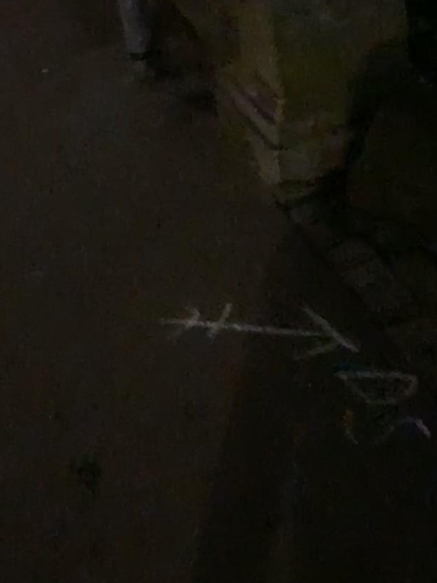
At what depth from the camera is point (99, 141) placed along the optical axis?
9.48ft

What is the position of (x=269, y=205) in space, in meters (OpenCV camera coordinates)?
(0.11, -0.19, 2.49)

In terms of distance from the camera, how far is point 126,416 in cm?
202

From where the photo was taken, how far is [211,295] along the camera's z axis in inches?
89.0

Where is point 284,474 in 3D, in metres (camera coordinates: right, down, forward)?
(0.11, 0.29, 1.85)

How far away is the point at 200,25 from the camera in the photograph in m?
3.12

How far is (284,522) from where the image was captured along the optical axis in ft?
5.80

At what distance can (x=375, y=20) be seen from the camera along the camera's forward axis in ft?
8.05

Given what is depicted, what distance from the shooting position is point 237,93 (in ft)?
9.57

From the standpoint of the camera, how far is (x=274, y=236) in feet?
7.85

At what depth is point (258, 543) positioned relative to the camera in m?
1.74
